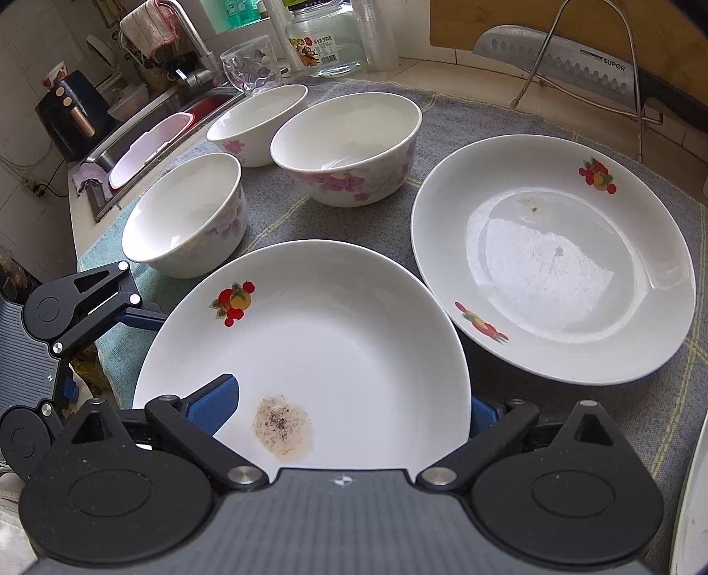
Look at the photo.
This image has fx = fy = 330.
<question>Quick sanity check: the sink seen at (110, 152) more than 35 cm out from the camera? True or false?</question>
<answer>true</answer>
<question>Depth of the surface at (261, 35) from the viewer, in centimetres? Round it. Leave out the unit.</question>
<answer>54</answer>
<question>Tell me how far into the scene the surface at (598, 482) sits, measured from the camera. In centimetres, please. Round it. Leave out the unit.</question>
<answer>4</answer>
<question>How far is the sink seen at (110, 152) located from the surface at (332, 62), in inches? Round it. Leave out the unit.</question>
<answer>31</answer>
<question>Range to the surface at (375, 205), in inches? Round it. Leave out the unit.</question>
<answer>9</answer>
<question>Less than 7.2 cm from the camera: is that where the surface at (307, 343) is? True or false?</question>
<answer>false</answer>
